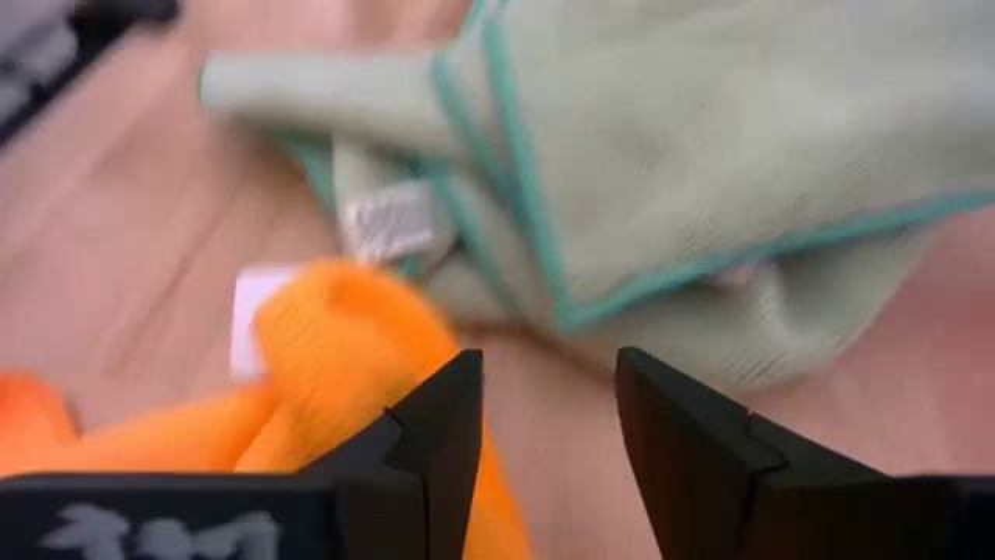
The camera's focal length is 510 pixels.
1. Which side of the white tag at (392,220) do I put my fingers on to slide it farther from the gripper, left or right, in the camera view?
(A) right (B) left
(A) right
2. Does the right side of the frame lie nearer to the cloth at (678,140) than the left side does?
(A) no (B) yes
(B) yes
